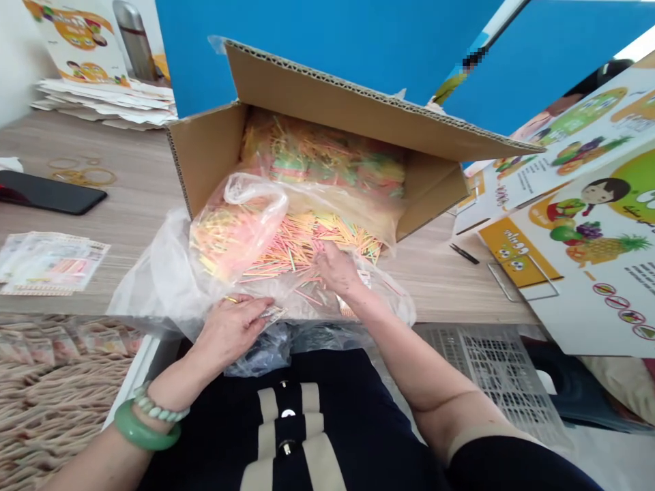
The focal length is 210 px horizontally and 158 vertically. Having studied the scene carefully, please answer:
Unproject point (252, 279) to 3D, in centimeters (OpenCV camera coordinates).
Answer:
(-13.7, 8.2, 38.4)

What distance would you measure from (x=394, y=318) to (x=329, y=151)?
42.9 centimetres

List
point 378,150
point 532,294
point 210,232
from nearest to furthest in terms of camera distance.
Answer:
point 210,232
point 378,150
point 532,294

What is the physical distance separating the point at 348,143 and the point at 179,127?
13.79 inches

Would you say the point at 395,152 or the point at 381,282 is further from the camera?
the point at 395,152

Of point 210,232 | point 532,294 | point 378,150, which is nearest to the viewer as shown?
point 210,232

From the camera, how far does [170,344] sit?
389mm

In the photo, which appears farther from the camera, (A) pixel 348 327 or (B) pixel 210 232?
(A) pixel 348 327

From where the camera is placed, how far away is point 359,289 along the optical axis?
0.325m

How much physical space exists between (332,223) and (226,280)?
26.4cm

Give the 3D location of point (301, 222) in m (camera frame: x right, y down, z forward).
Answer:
(-0.053, -0.062, 0.426)

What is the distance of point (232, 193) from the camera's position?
0.955 ft

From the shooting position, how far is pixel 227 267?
0.329 metres

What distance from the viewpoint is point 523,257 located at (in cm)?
64.3

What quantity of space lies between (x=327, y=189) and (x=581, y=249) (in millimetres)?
639

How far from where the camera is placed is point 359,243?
498mm

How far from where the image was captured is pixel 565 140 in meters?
0.569

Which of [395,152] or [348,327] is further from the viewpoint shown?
[395,152]

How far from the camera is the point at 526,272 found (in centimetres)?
63.1

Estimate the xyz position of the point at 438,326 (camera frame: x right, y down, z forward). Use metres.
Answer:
(0.507, 0.496, 1.008)

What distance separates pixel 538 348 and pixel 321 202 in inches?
62.98

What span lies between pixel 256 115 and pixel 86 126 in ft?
1.414

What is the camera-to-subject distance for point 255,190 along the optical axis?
0.299 m
